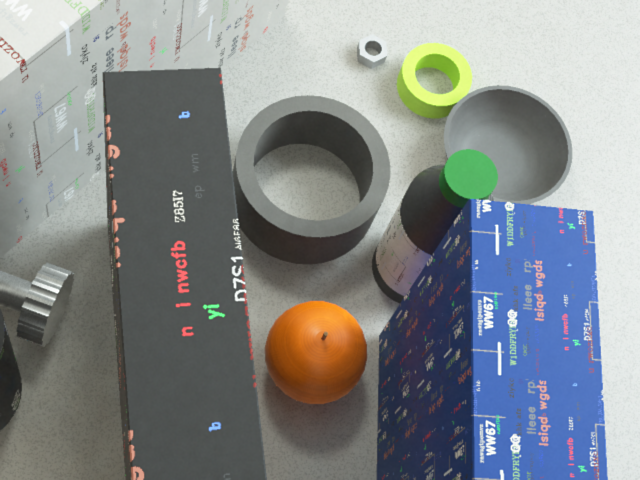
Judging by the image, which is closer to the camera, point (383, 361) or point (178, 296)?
point (178, 296)

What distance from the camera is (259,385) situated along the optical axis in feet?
2.44

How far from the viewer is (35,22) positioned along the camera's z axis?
59.2 cm

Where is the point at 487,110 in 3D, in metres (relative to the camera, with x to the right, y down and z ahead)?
(0.116, -0.089, 0.829)

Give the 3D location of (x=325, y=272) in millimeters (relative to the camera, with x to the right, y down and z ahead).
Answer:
(4, 21, 779)

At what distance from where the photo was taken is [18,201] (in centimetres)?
70.6

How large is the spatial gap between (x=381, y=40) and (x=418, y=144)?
0.260 feet

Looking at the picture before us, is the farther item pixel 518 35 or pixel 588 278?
pixel 518 35

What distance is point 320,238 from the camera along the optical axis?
0.74 m

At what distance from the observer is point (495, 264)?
556mm

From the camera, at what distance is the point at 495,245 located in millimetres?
560

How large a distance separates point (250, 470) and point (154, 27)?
27.5 centimetres

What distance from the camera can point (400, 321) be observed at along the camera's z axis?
70.4cm

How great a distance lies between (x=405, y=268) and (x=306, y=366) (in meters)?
0.09

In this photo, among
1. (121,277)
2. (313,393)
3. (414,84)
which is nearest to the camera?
(121,277)

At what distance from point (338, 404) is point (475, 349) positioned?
223 mm

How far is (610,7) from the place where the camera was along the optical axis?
2.925 ft
